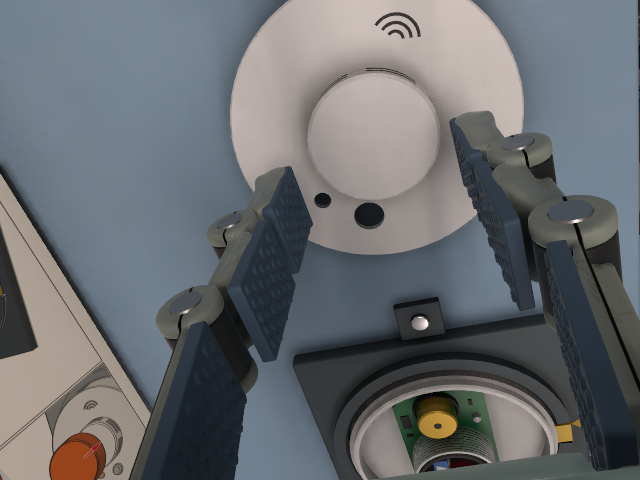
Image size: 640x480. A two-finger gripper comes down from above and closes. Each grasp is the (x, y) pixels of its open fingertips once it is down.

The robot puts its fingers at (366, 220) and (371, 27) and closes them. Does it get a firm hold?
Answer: Yes

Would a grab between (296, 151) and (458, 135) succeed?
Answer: Yes

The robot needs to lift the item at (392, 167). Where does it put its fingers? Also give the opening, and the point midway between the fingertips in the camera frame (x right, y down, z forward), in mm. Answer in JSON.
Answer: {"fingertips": [[285, 136], [467, 129]], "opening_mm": 74, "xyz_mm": [22, -44, 219]}

